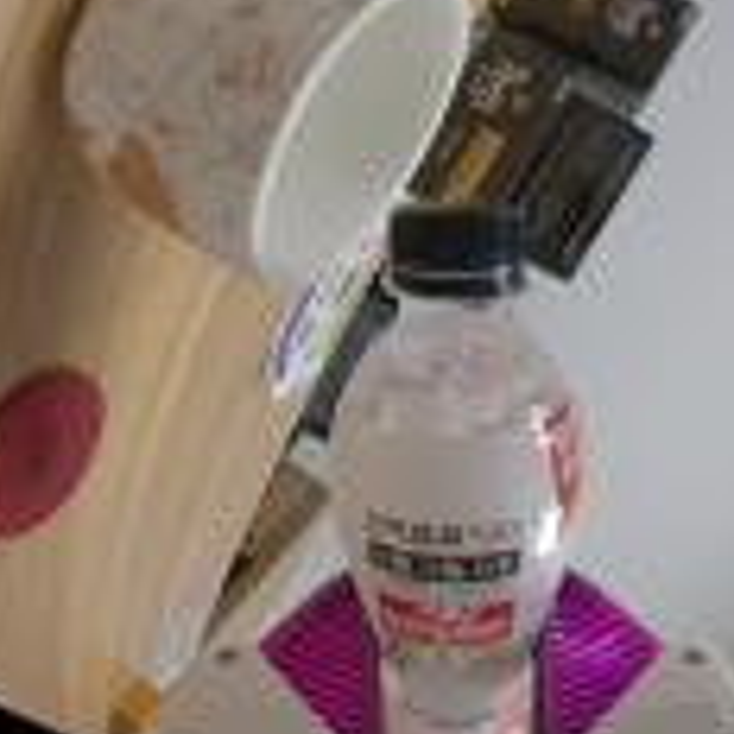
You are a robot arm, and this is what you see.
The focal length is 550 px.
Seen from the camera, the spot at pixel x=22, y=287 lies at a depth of 0.158 m.
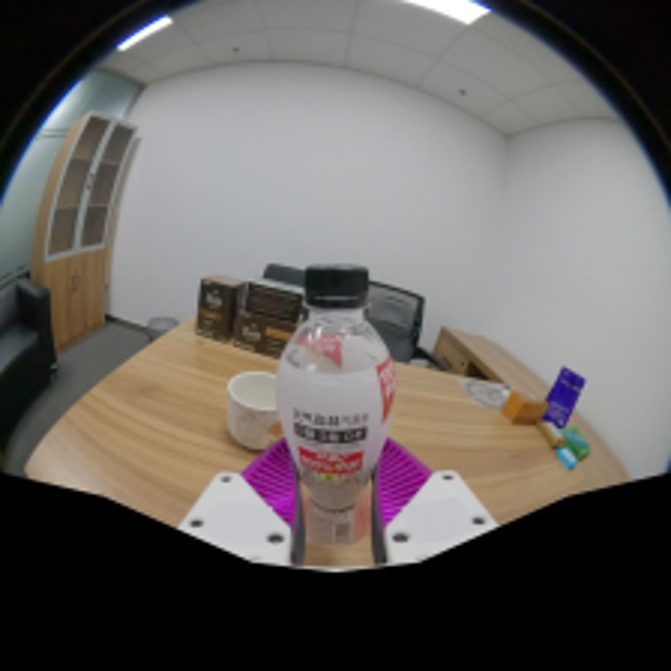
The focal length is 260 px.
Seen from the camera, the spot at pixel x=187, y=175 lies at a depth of 1.481 m.
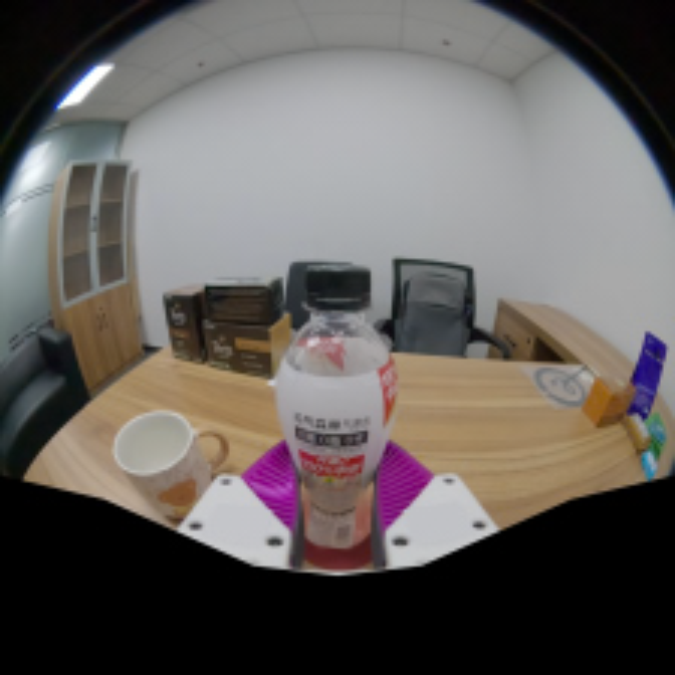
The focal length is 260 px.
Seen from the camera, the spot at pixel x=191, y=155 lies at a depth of 1.419 m.
